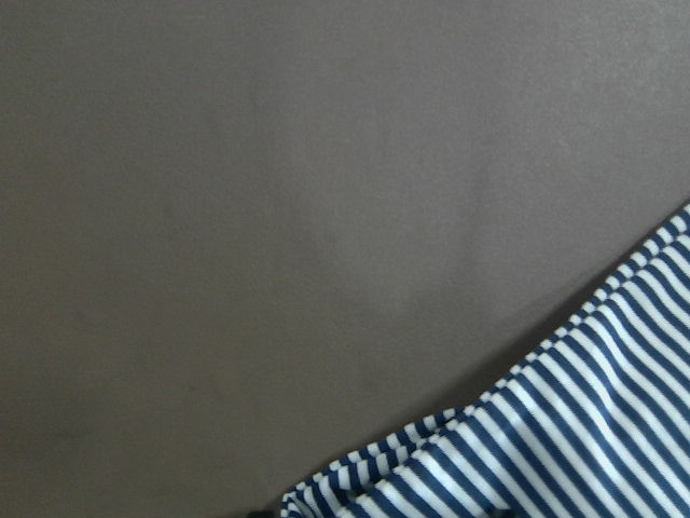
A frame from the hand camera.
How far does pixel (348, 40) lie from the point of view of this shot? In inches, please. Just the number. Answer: 5.9
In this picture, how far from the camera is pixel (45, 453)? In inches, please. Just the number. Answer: 5.7
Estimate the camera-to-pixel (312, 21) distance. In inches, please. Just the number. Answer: 5.9
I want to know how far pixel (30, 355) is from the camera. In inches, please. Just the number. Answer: 5.6
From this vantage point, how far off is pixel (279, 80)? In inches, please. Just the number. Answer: 5.8
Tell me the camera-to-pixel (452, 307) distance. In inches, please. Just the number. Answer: 6.1
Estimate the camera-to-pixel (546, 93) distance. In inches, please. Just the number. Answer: 6.2
